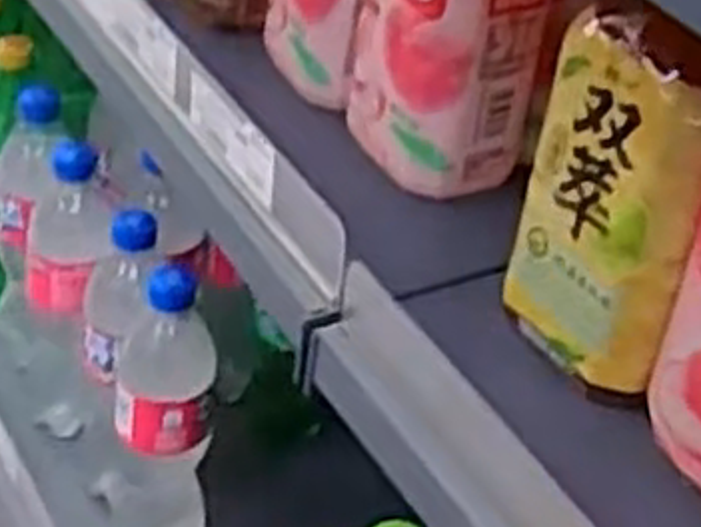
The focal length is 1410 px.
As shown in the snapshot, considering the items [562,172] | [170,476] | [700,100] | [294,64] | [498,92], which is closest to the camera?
[700,100]

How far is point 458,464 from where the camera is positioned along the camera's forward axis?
59.4 centimetres

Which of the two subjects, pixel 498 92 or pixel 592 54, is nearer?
pixel 592 54

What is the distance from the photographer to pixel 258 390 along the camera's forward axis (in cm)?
110.7

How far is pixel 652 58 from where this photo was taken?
21.80 inches

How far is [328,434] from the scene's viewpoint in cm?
112.3

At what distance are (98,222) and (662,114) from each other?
22.31 inches

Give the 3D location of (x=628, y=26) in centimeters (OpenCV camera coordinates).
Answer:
(11.4, -9.7, 56.8)

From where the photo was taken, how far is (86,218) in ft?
3.381

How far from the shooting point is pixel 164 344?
92.5 centimetres

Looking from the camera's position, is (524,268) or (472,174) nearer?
(524,268)

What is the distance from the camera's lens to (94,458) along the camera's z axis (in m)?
1.071

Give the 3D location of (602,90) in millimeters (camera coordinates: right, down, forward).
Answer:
(102, -70, 564)

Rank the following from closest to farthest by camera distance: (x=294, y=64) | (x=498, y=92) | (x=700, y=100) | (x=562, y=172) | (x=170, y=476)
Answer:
(x=700, y=100)
(x=562, y=172)
(x=498, y=92)
(x=294, y=64)
(x=170, y=476)

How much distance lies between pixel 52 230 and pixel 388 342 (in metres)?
0.448

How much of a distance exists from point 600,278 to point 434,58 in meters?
0.156

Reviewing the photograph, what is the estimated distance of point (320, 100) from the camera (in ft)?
2.632

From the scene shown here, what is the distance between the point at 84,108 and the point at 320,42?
47.8 centimetres

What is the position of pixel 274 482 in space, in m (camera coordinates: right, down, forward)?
(-0.056, 0.162, 1.070)

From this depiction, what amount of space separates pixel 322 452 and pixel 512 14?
508mm

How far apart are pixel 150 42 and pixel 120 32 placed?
0.038 m

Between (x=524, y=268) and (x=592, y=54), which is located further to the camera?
(x=524, y=268)

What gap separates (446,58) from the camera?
688 mm
